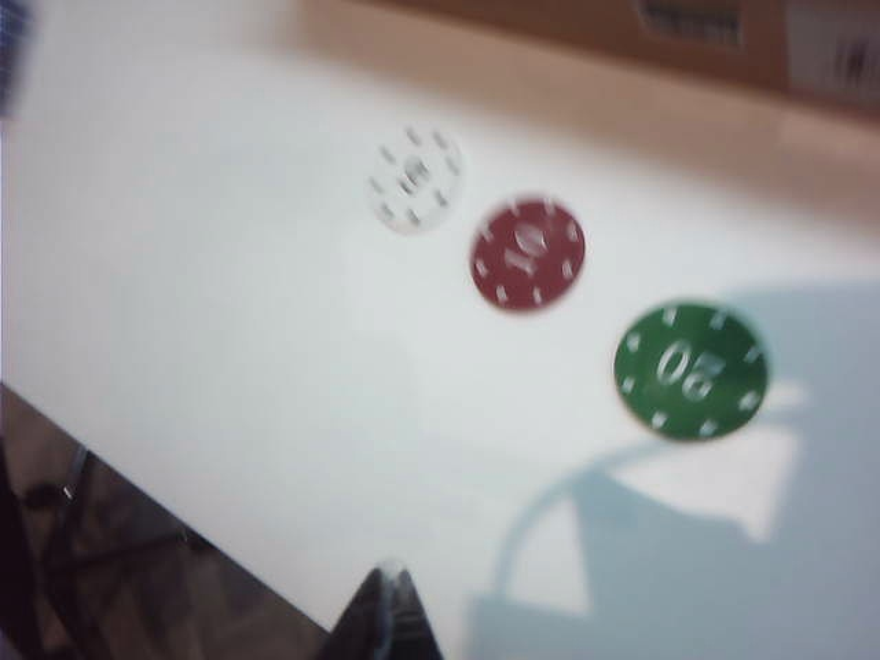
distance from fingertips to the dark red chip @ (527, 260)	12.7 centimetres
the green chip @ (689, 360) horizontal side vs hand	right
the green chip @ (689, 360) forward separation from fingertips along the approach axis	8.2 centimetres
